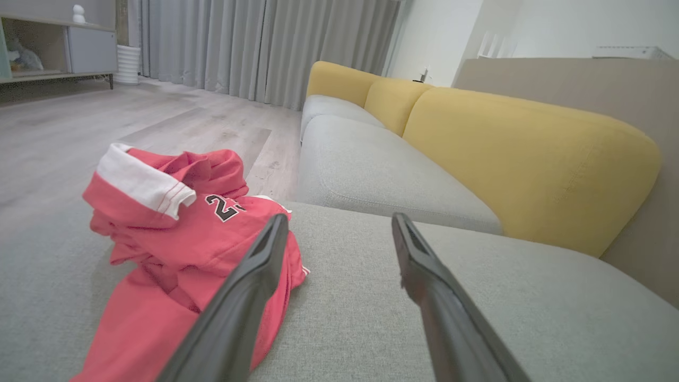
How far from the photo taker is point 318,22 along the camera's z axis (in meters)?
3.14

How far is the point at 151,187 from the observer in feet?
0.60

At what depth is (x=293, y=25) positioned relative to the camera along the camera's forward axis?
3117 mm

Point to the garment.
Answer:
(181,250)

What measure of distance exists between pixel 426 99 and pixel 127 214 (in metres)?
1.56

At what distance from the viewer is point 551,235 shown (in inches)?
27.41

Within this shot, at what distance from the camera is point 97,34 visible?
6.275 ft

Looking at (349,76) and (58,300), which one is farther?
(349,76)

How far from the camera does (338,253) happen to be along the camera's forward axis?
33.7 centimetres

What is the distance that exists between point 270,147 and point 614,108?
175.8 cm

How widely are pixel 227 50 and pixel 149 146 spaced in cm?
236.0

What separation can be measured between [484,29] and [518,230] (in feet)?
5.12

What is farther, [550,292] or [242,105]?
[242,105]

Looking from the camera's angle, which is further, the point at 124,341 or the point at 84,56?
the point at 84,56

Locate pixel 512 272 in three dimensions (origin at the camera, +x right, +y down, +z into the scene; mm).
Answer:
(271, 109, 400)

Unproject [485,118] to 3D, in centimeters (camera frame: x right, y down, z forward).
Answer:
(55.0, -32.1, 96.8)

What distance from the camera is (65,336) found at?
0.18 meters

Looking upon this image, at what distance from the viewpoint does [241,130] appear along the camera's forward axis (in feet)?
6.78
